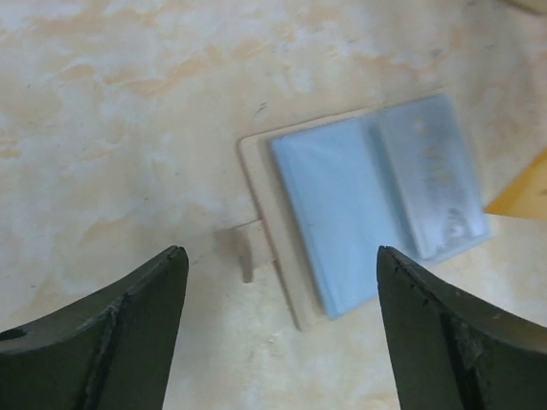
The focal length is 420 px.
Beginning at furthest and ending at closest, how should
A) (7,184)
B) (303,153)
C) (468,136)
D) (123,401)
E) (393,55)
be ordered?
(468,136), (393,55), (303,153), (7,184), (123,401)

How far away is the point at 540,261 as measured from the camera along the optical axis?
298mm

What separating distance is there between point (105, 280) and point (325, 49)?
0.560 feet

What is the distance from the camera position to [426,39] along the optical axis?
0.275 metres

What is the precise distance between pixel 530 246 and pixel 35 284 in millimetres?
309

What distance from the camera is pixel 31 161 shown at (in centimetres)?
17.1

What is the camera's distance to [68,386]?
0.222ft

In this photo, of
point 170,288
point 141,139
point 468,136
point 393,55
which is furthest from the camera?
point 468,136

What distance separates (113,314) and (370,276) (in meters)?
0.162

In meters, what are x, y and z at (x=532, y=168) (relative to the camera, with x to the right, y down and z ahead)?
(0.117, -0.017, 0.183)

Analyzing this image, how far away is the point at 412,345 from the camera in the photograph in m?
0.108

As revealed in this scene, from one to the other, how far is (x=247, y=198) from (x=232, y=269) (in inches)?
1.41

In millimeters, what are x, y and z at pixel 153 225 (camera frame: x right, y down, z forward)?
(-54, 9, 188)

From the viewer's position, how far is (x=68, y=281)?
0.172 metres

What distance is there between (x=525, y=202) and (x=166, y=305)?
0.573ft

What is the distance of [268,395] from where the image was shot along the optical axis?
0.201m

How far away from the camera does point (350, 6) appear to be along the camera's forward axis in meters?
0.251

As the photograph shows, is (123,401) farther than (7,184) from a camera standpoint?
No

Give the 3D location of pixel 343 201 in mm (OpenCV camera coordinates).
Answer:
(37, -2, 221)

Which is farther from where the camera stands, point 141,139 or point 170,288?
point 141,139

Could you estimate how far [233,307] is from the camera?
0.199 m

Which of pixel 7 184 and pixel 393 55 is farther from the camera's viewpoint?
pixel 393 55

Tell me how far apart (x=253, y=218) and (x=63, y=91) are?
10.3cm
